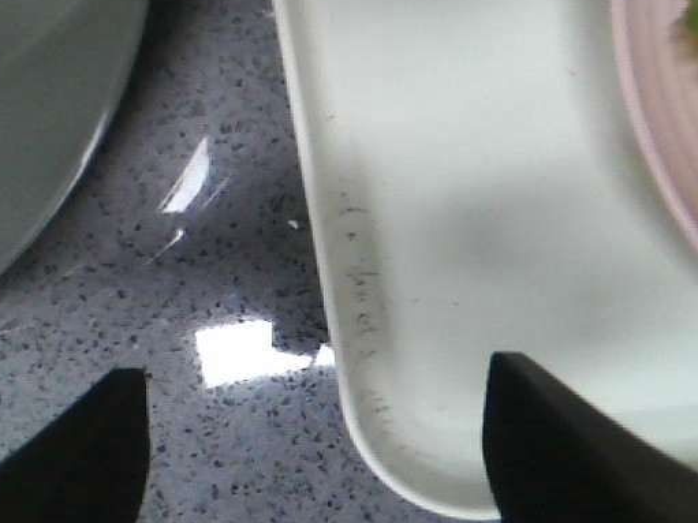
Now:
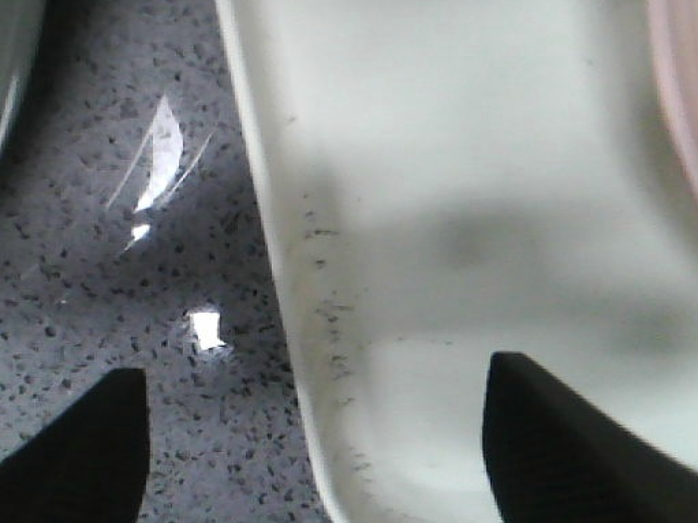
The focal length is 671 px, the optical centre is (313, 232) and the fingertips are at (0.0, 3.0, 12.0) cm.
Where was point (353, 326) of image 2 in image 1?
[377, 288]
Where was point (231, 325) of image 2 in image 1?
[274, 289]
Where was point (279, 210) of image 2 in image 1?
[319, 192]
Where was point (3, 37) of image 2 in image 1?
[109, 52]
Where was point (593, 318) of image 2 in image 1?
[579, 288]
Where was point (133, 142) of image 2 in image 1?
[200, 136]
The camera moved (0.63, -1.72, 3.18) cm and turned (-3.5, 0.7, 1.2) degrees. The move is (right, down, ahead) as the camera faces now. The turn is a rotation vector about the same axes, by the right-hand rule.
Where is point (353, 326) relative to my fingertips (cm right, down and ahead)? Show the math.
Match in image 1: (377, 288)
Lens distortion: small
Without the rotation = (377, 288) rotated by (3.5, -0.7, -1.2) degrees = (369, 246)
Shift in y = 246 - 326 = -80 px
Pixels from centre = 246 - 232 = 14 px
Depth = (focal length · move down - pixels from centre · move ahead) / shift = (671 · (-1.72) - 14 · 3.18) / (-80) = (-1154.12 - 44.52) / (-80) = -1198.64 / (-80) = 15.0 cm
Right of the camera = (x - centre x) · depth / focal length = (353 - 313) · 15.0 / 671 = 0.9 cm
Down from the camera = (y - centre y) · depth / focal length = (326 - 232) · 15.0 / 671 = 2.1 cm
From the fingertips = (right, down, depth) - fingertips = (0.9, 2.1, 15.0) - (0.0, 3.0, 12.0) = (0.9, -0.9, 3.0) cm
Between the fingers? no
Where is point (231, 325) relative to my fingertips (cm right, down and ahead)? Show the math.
Match in image 1: (274, 289)
Lens distortion: small
Without the rotation = (274, 289) rotated by (3.5, -0.7, -1.2) degrees = (267, 249)
Shift in y = 249 - 325 = -76 px
Pixels from centre = 249 - 232 = 17 px
Depth = (focal length · move down - pixels from centre · move ahead) / shift = (671 · (-1.72) - 17 · 3.18) / (-76) = (-1154.12 - 54.06) / (-76) = -1208.18 / (-76) = 15.9 cm
Right of the camera = (x - centre x) · depth / focal length = (231 - 313) · 15.9 / 671 = -1.9 cm
Down from the camera = (y - centre y) · depth / focal length = (325 - 232) · 15.9 / 671 = 2.2 cm
From the fingertips = (right, down, depth) - fingertips = (-1.9, 2.2, 15.9) - (0.0, 3.0, 12.0) = (-1.9, -0.8, 3.9) cm
Between the fingers? no
